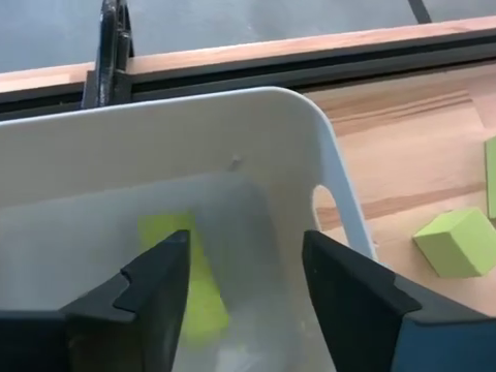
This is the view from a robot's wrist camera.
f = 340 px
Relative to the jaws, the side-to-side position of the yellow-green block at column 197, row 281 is 2.3 centimeters left.
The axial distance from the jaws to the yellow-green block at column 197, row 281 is 5.4 centimeters.
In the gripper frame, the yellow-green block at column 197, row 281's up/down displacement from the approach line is 5.2 centimeters down.
